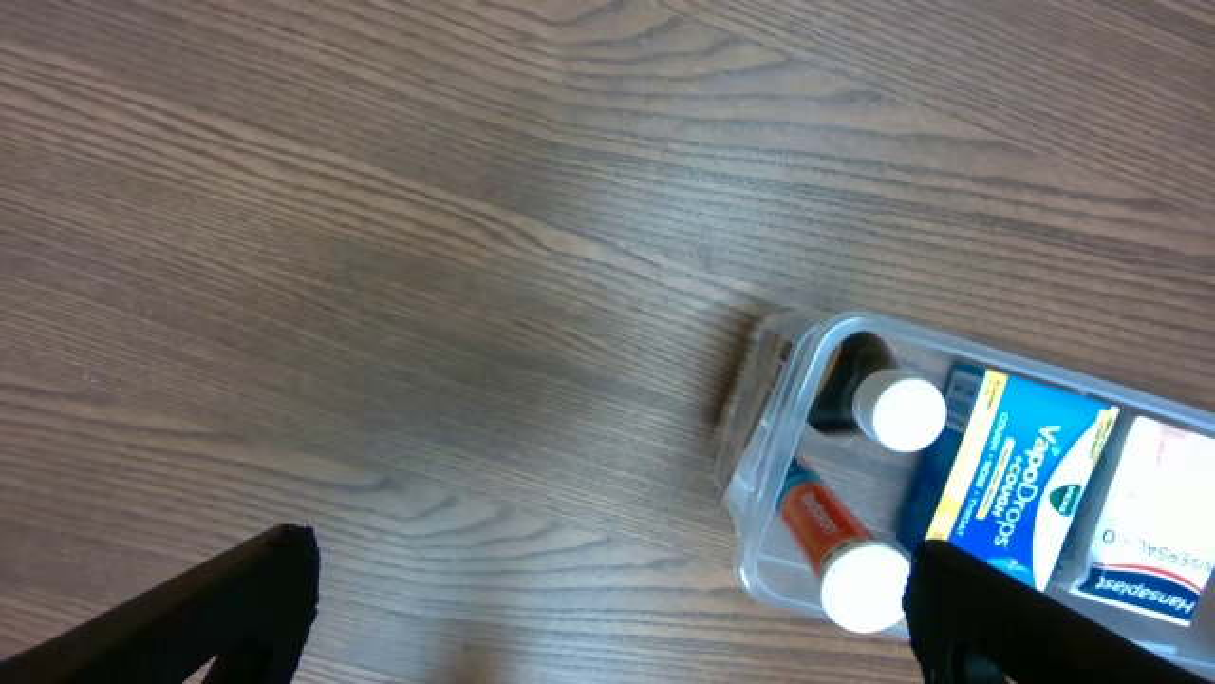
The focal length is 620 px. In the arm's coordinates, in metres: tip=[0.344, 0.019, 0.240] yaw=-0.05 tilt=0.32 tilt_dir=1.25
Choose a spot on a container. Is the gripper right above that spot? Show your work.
Container: pixel (866, 474)
Spot straight below the gripper: (570, 337)
Error right in the image ≈ 0.175 m
Error up in the image ≈ -0.083 m
Image right, in the arm's axes = (cos(yaw), sin(yaw)) = (cos(-0.05), sin(-0.05)) = (0.999, -0.050)
Image up, in the arm's axes = (-sin(yaw), cos(yaw)) = (0.050, 0.999)
Move = error right × image right + error up × image up = 0.175 × (0.999, -0.050) + (-0.083) × (0.050, 0.999) = (0.171, -0.092) m
Target = tip + move = (0.344, 0.019) + (0.171, -0.092) = (0.515, -0.073) m
Length of the move = √(0.171² + (-0.092)²) = 0.194 m
Lined up (within 0.02 m)? 0.194 ≥ 0.02, so no
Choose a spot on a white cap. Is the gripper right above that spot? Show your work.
White cap: pixel (897, 399)
Spot straight below the gripper: (570, 337)
Error right in the image ≈ 0.123 m
Error up in the image ≈ -0.009 m
Image right, in the arm's axes = (cos(yaw), sin(yaw)) = (cos(-0.05), sin(-0.05)) = (0.999, -0.050)
Image up, in the arm's axes = (-sin(yaw), cos(yaw)) = (0.050, 0.999)
Move = error right × image right + error up × image up = 0.123 × (0.999, -0.050) + (-0.009) × (0.050, 0.999) = (0.122, -0.015) m
Target = tip + move = (0.344, 0.019) + (0.122, -0.015) = (0.466, 0.004) m
Length of the move = √(0.122² + (-0.015)²) = 0.123 m
Lined up (within 0.02 m)? 0.123 ≥ 0.02, so no
